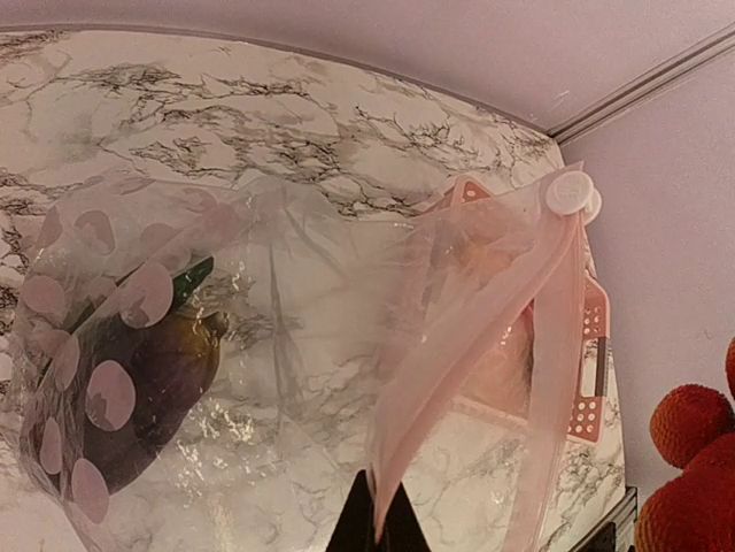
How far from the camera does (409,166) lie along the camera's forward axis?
442 mm

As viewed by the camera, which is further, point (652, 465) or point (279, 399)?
point (652, 465)

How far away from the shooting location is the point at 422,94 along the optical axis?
494 mm

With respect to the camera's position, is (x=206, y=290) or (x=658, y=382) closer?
(x=206, y=290)

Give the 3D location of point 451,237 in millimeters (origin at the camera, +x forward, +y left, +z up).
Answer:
(399, -81, 48)

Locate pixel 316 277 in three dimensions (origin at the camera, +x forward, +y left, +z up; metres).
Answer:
(0.345, 0.052, 0.005)

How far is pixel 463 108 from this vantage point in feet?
1.76

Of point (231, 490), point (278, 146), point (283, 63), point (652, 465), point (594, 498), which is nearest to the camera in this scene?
point (231, 490)

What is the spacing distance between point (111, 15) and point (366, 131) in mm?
332

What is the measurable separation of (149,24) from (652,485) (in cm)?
105.3

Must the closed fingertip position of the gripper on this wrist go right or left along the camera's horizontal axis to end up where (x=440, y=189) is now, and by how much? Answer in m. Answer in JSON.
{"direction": "right", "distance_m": 0.079}

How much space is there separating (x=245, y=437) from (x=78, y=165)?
0.877 feet

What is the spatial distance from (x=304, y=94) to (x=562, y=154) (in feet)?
1.88

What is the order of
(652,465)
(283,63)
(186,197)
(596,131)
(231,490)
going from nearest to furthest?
1. (231,490)
2. (186,197)
3. (283,63)
4. (652,465)
5. (596,131)

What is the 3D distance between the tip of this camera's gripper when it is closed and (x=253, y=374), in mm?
224

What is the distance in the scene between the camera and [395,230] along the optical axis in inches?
15.95

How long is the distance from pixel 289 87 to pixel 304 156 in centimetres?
9.1

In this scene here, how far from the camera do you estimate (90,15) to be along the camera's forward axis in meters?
0.27

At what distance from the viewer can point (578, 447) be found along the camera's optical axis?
0.49 m

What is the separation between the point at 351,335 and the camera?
34.9 centimetres

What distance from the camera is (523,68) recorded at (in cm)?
51.0

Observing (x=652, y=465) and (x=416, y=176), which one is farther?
(x=652, y=465)

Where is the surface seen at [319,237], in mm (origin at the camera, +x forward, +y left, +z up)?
(357, 51, 43)

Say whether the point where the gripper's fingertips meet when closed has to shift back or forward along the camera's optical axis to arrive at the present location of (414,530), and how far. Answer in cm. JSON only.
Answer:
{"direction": "back", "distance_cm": 2.8}

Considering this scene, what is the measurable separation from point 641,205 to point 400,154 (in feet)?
1.56

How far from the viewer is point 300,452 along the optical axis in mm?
295

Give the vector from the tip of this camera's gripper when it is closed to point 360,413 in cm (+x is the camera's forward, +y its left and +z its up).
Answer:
(23.9, 1.4, -6.2)
